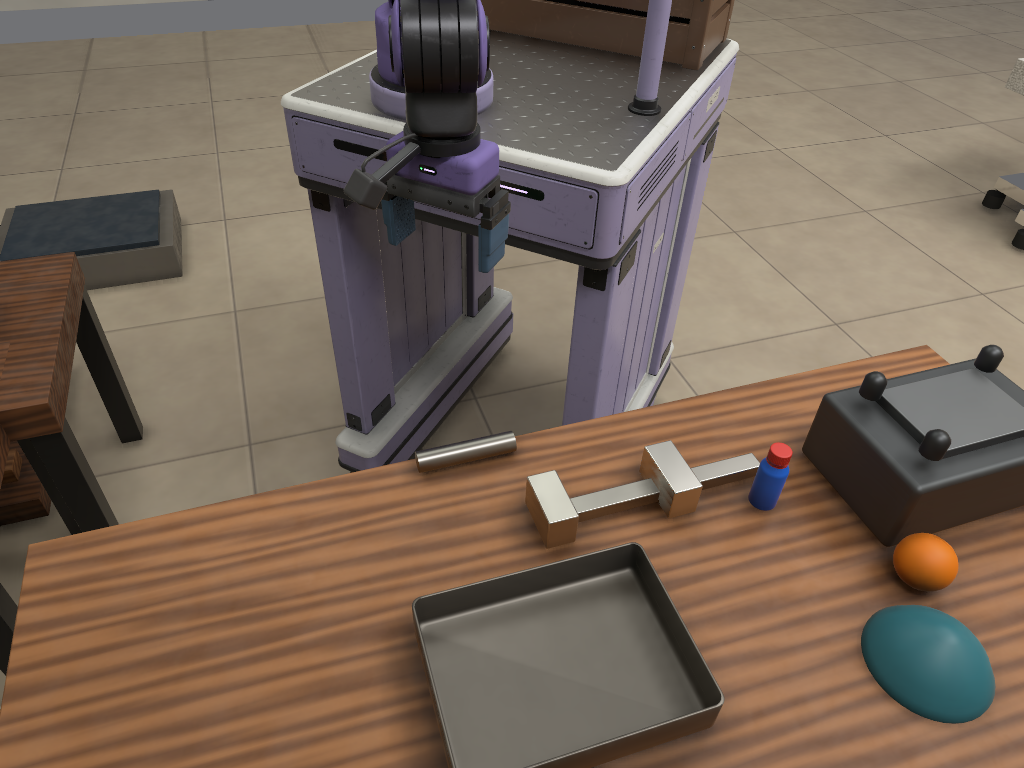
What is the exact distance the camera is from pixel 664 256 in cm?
156.0

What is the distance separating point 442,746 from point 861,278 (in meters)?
2.412

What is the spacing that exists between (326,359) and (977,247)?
2389 mm

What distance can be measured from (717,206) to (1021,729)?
2513mm

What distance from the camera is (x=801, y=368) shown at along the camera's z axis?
86.57 inches

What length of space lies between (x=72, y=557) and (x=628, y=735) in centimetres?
59.2

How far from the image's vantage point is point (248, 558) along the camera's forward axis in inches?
31.03

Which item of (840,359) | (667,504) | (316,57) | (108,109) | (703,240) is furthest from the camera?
(316,57)

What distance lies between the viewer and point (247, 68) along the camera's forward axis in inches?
155.61

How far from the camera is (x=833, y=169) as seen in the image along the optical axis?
127.49 inches

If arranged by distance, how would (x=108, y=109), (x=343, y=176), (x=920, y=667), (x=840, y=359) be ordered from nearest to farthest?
(x=920, y=667) → (x=343, y=176) → (x=840, y=359) → (x=108, y=109)

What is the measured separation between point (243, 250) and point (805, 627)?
2328mm

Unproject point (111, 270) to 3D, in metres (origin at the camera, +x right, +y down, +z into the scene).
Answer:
(-1.273, -0.361, 2.366)

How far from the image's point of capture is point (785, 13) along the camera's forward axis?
508.6 cm

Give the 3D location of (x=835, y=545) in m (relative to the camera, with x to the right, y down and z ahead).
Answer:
(0.359, 0.179, 0.825)

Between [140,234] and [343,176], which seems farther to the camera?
[140,234]

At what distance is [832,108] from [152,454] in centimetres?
354.4

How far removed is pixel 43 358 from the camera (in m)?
1.328

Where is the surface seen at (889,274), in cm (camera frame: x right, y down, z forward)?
(132.2, -38.3, 260.7)

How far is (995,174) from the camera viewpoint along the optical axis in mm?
3252

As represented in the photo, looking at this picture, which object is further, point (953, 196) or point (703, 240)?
point (953, 196)

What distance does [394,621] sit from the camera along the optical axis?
73.8 centimetres

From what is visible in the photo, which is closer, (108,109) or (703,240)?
(703,240)
